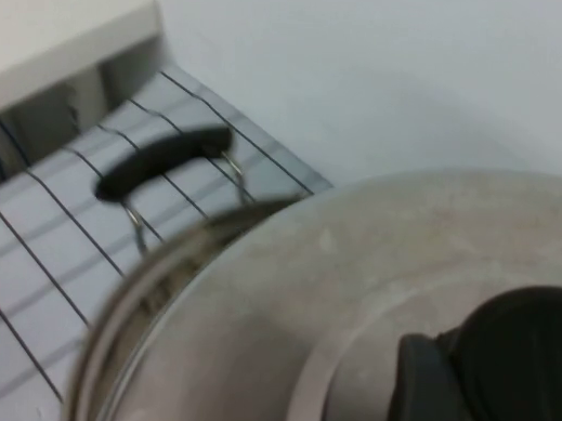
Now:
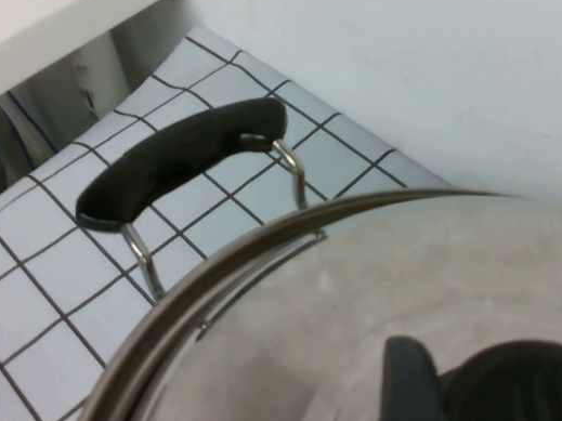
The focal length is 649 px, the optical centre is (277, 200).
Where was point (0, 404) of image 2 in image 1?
[5, 345]
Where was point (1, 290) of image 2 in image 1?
[6, 261]
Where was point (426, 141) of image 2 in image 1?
[342, 169]
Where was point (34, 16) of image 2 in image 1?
[42, 49]
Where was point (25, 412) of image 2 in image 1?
[25, 352]
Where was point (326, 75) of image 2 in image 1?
[271, 112]
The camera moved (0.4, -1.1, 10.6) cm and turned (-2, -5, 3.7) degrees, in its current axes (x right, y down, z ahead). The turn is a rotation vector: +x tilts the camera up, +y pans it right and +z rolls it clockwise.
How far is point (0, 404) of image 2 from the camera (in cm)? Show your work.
Same point in image 1: (5, 345)
Lens distortion: small
With the camera's turn undone = (5, 345) rotated by (2, 5, -3.7) degrees = (80, 332)
Shift in x = 80 - 0 = 80 px
Pixels from centre = 80 - 277 = -197 px
Depth = (focal length * move right - pixels from centre * move ahead) / shift = (649 * 0.4 - (-197) * 10.6) / 80 = (259.6 - (-2088.2)) / 80 = 2347.8 / 80 = 29.3 cm
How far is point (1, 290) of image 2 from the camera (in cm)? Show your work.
Same point in image 1: (6, 261)
Lens distortion: small
With the camera's turn undone = (6, 261) rotated by (2, 5, -3.7) degrees = (75, 252)
Shift in x = 75 - 1 = 74 px
Pixels from centre = 75 - 277 = -202 px
Depth = (focal length * move right - pixels from centre * move ahead) / shift = (649 * 0.4 - (-202) * 10.6) / 74 = (259.6 - (-2141.2)) / 74 = 2400.8 / 74 = 32.4 cm
